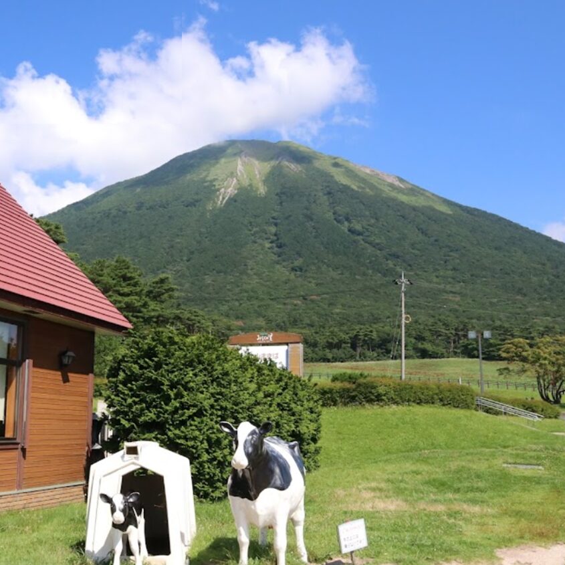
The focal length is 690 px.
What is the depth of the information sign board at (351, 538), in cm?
652.0
